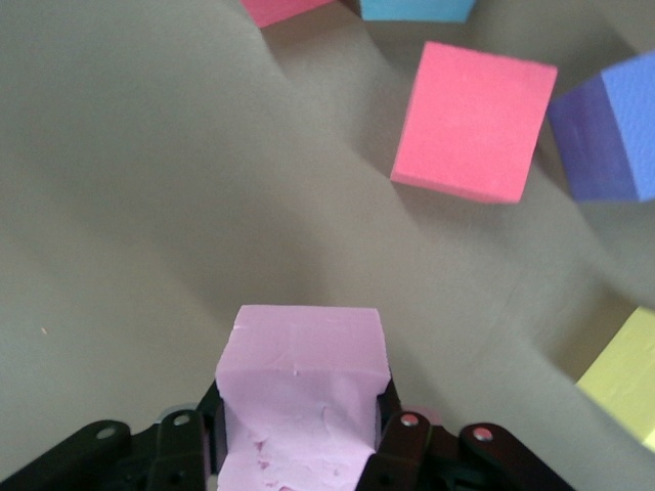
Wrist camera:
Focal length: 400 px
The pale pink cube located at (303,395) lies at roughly 13 centimeters from the camera.
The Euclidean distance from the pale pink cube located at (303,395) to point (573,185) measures 20 centimeters.
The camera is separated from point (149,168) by 26 centimeters.
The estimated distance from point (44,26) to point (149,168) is 12 centimeters.
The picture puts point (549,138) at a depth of 23 centimeters.
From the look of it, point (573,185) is 23 centimeters from the camera.
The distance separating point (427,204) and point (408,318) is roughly 7 centimeters.
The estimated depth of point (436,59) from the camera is 18 centimeters.
